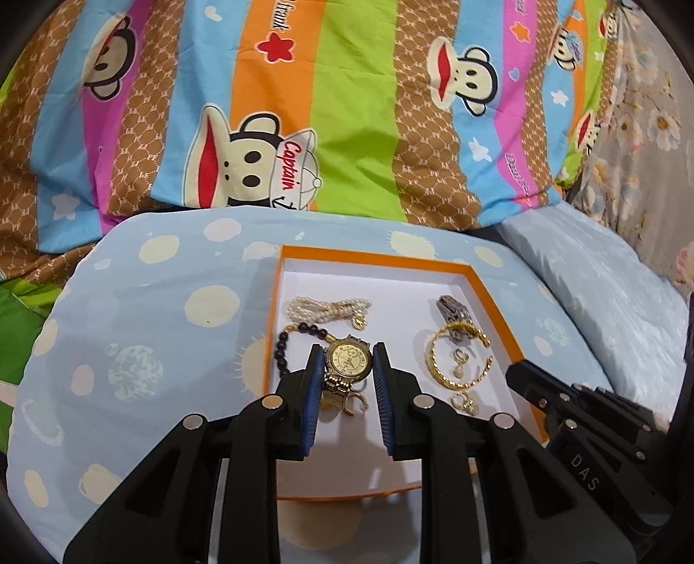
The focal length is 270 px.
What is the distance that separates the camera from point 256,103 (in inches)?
12.73

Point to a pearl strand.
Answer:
(330,306)

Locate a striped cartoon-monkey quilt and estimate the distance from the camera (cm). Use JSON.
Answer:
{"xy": [347, 109], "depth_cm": 37.2}

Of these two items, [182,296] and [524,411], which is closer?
[524,411]

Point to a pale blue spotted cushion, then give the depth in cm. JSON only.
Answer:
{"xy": [143, 347], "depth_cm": 16.4}

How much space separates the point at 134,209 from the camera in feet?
1.05

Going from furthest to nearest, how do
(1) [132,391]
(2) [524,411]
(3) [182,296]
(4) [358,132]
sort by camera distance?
(4) [358,132] → (3) [182,296] → (2) [524,411] → (1) [132,391]

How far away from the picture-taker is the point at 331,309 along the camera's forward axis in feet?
0.73

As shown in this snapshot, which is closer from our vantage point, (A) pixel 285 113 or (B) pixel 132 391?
(B) pixel 132 391

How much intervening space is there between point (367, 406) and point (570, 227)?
717 mm

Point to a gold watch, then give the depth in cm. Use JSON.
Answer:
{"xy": [349, 362], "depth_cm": 12.3}

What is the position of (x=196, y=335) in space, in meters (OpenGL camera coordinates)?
(-0.120, -0.042, -0.187)

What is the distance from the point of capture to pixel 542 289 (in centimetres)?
34.2

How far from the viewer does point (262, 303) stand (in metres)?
0.23

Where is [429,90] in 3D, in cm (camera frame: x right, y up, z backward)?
(16.2, 37.6, -40.9)

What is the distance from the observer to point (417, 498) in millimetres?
125

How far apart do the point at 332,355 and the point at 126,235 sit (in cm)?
32.1

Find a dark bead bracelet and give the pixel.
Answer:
(282,352)

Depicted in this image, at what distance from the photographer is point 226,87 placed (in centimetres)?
29.0

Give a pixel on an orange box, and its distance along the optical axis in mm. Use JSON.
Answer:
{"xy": [373, 256], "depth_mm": 263}

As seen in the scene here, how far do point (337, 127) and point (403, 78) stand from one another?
6.92 inches

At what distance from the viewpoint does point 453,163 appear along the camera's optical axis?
0.45 metres

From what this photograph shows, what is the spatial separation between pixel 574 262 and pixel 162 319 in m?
0.61
